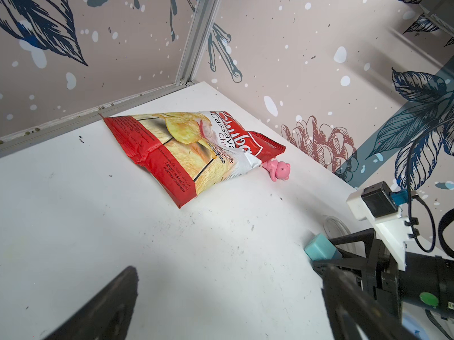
> If this photo were flipped vertically, would the pink toy appear on the left or right side of the gripper?
[a] left
[b] right
[b]
> If a plan requires the pink toy to be right of the gripper in the camera view, is that requirement met?
[a] yes
[b] no
[a]
